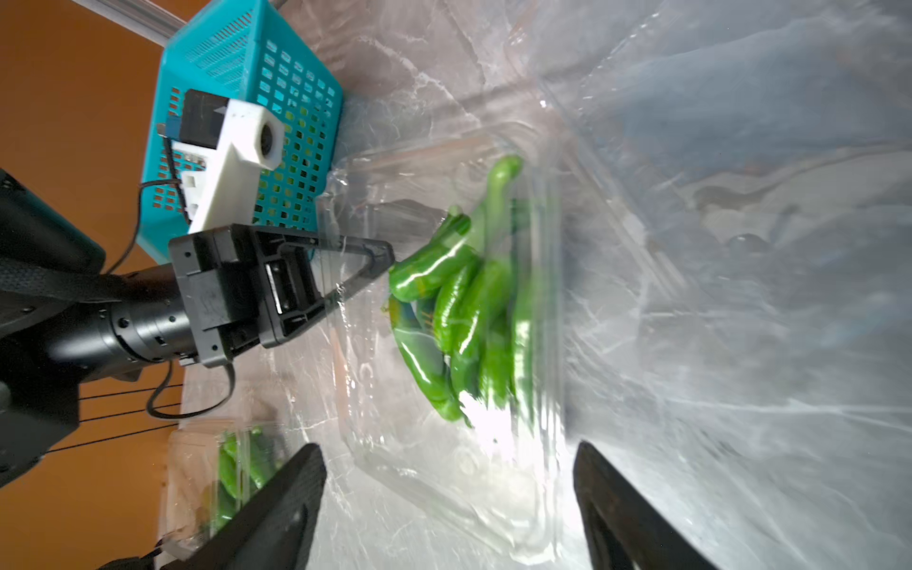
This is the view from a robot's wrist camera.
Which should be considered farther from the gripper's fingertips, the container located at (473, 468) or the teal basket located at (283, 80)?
teal basket
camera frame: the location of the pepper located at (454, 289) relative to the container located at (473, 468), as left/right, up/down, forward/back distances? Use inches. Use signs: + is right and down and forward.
-0.6, -4.6, -1.9
